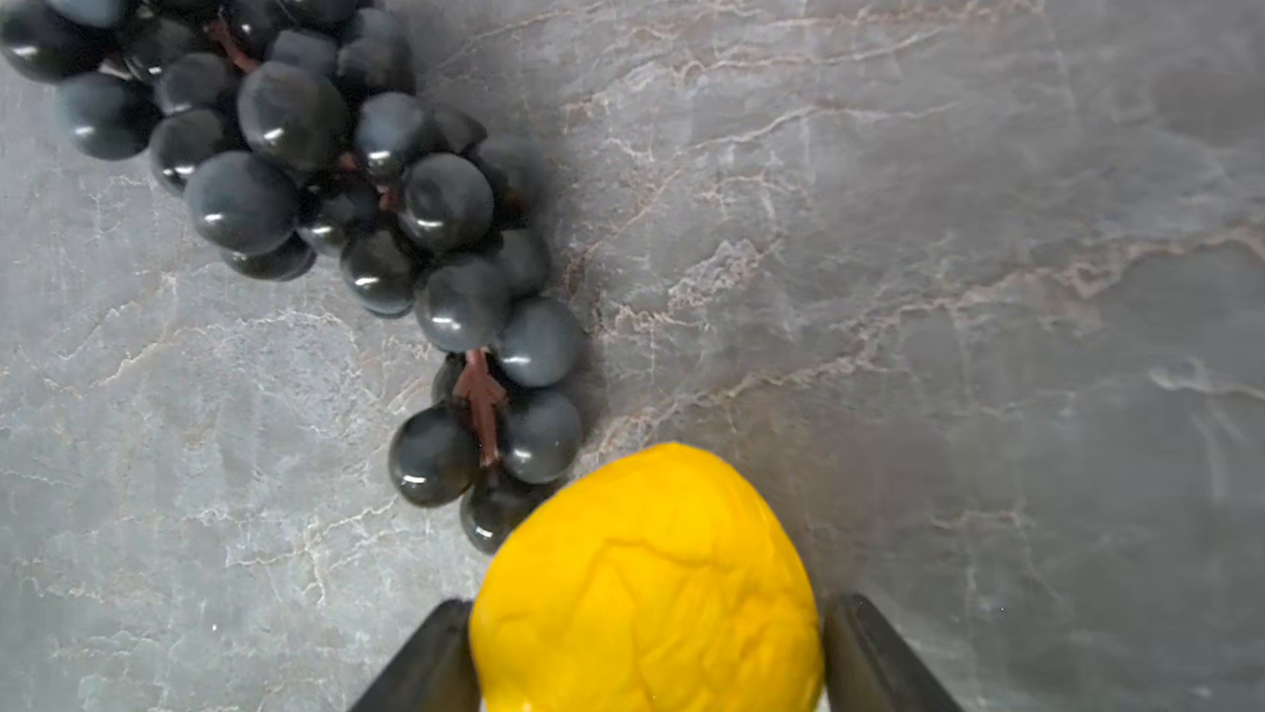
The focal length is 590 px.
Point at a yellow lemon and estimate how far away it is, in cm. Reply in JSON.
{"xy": [643, 619], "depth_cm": 7.8}
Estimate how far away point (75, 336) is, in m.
0.251
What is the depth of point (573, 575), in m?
0.080
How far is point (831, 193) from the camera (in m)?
0.113
